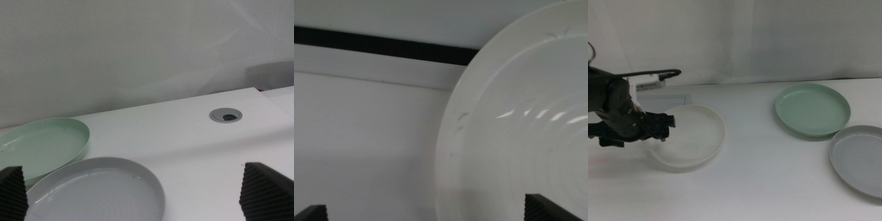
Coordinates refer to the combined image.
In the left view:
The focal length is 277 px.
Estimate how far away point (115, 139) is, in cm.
49.6
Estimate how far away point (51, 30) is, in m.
0.54
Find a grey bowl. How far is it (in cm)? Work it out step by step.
Location: (94, 193)
Edge pixels: (31, 188), (162, 188)
Size in the image = 162 − 31 = 131 px
Actual size ≈ 17.5 cm
Distance = focal length × actual size / size in the image = 277 × 17.5 / 131 = 37.0 cm
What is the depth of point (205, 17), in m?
0.58
